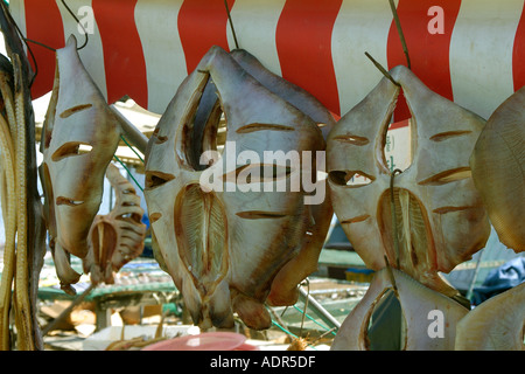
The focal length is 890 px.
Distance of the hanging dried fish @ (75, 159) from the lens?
5.1 ft
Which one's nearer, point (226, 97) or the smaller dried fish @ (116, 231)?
point (226, 97)
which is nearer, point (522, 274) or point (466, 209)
point (466, 209)
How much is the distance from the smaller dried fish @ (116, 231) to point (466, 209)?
4.7 ft
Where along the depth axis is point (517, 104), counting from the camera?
4.2 ft
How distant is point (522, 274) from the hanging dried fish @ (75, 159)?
6.7 ft
